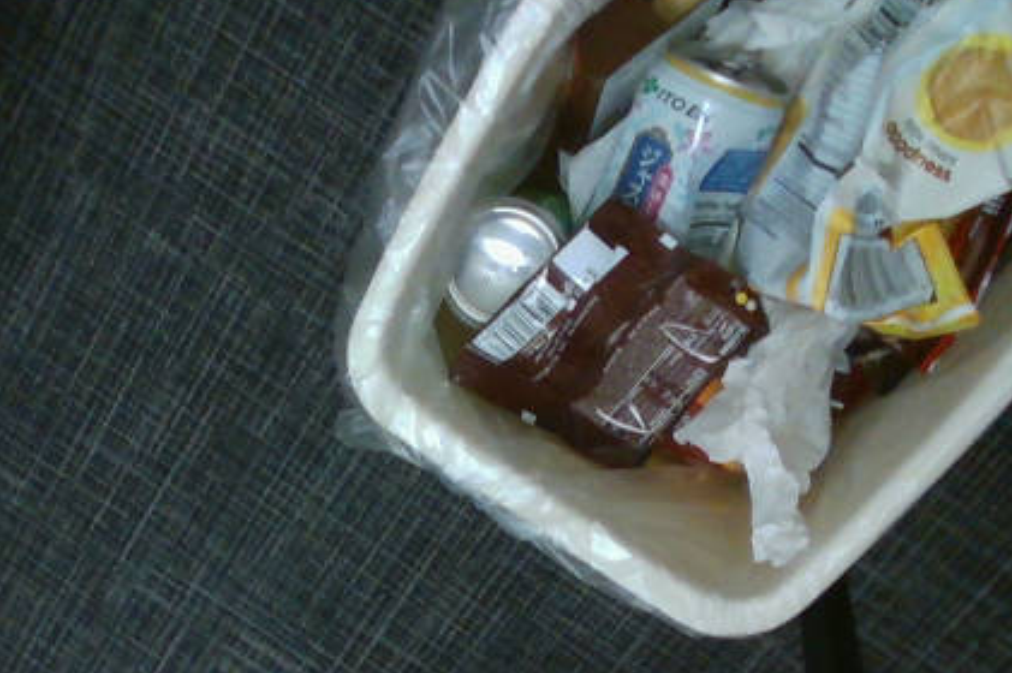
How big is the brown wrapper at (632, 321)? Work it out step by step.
True size ≈ 9.1 cm
Edges: (536, 424), (694, 256)
Apparent size = √((694 − 536)² + (424 − 256)²) = 231 px
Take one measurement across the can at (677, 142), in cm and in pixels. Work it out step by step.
True size ≈ 5.6 cm
Edges: (626, 122), (758, 173)
Apparent size = √((758 − 626)² + (173 − 122)²) = 142 px
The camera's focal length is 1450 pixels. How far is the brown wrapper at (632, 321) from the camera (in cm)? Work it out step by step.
Distance = focal length × true size / apparent size = 1450 × 9.1 / 231 = 57.1 cm
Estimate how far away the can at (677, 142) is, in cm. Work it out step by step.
Distance = focal length × true size / apparent size = 1450 × 5.6 / 142 = 57.2 cm
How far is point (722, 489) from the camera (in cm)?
61.1
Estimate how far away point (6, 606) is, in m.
1.087
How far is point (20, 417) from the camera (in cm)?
102.8
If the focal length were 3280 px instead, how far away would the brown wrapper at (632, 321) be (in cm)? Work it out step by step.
Distance = focal length × true size / apparent size = 3280 × 9.1 / 231 = 129.2 cm
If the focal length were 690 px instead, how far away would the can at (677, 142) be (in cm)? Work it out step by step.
Distance = focal length × true size / apparent size = 690 × 5.6 / 142 = 27.2 cm
